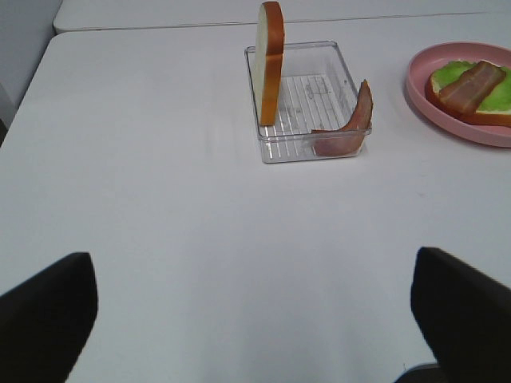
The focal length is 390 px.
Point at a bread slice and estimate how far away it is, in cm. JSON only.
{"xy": [265, 76], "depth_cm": 46.8}
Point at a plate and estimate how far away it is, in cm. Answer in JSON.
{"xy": [433, 57], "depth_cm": 60.4}
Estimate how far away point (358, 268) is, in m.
0.395
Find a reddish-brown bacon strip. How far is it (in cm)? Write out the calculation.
Position in the image: (464, 95)
Edges: (460, 76), (484, 97)
Apparent span = sqrt((484 - 460)^2 + (97 - 76)^2) = 32 px
Physical span: about 4.5 cm
Depth = focal length * physical span / apparent span = 390 * 4.5 / 32 = 54.8 cm
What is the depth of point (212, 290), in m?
0.380
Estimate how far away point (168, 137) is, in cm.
51.7
